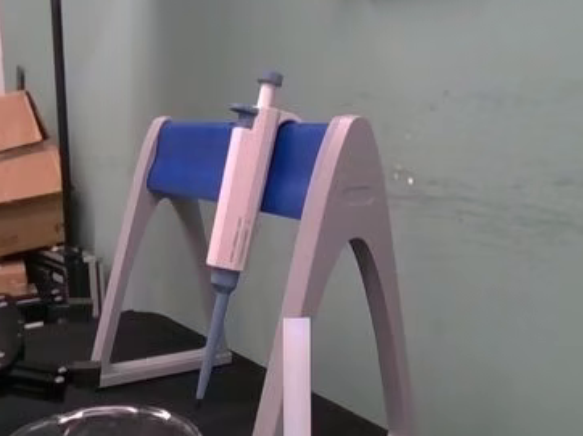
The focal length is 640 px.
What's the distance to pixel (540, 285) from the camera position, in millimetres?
roughly 725 millimetres
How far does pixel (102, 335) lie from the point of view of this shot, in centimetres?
roughly 61.9 centimetres
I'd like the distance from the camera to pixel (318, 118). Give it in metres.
roughly 0.997 metres
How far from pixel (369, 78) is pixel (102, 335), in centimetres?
roughly 51.7 centimetres
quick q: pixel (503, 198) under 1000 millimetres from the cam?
yes
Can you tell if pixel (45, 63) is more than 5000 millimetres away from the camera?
no
